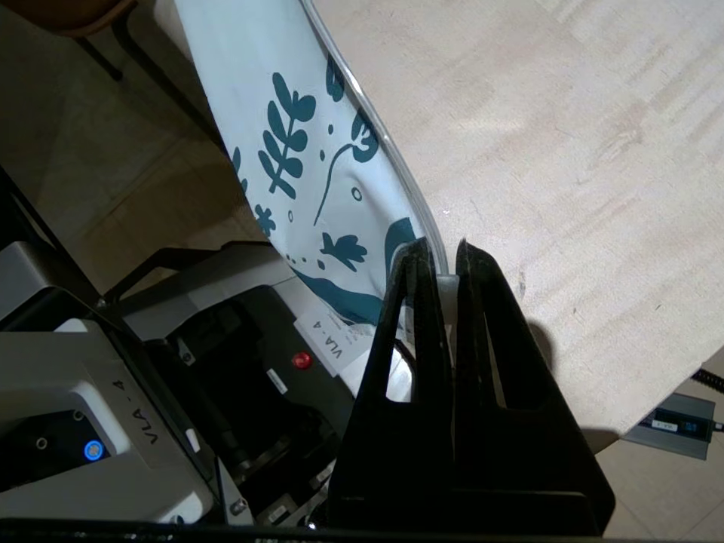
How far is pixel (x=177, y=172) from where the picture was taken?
1.144 m
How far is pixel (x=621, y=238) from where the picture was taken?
0.185 m
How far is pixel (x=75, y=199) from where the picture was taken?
1.199 m
